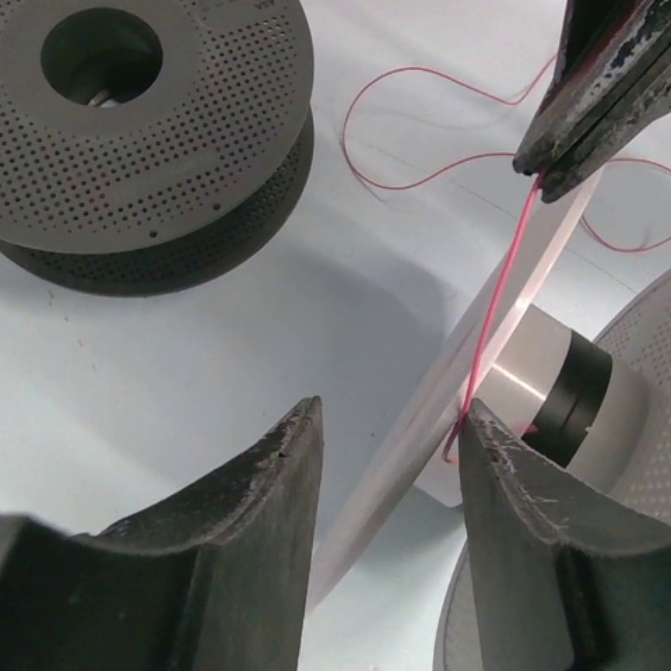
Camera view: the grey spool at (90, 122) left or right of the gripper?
Left.
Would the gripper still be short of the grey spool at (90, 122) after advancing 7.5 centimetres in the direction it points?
Yes.
